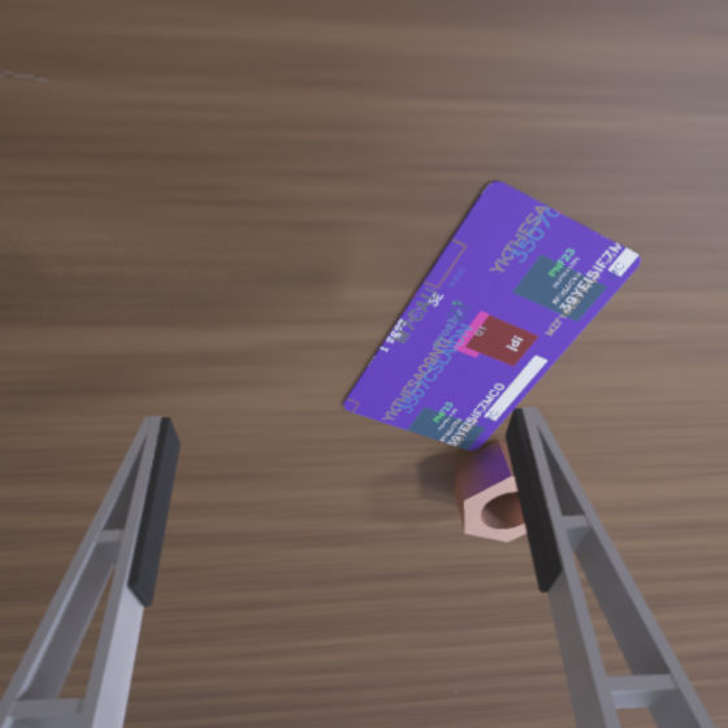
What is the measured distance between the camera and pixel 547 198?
0.532 feet

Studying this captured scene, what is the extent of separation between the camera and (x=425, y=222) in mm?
163

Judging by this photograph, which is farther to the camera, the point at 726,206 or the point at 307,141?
the point at 726,206

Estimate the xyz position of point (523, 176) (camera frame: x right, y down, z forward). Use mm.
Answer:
(41, -48, 158)

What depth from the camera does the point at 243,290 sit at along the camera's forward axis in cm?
17.1

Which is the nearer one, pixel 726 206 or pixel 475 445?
pixel 726 206

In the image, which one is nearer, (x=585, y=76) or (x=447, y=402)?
(x=585, y=76)

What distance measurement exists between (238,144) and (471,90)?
0.184 feet

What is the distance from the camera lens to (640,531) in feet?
0.857

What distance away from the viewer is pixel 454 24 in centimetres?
13.4

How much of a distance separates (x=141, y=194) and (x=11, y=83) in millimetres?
34

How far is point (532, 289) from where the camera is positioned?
0.178 meters

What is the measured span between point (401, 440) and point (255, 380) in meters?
0.056

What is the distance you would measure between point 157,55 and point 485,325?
11.1 cm

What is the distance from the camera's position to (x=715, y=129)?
155mm

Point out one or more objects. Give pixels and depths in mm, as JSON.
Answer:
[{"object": "nut", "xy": [482, 485], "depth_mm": 210}, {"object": "card", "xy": [490, 319], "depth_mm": 184}]

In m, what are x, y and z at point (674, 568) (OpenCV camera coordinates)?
(0.142, 0.094, 0.282)

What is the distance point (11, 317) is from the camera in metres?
0.169
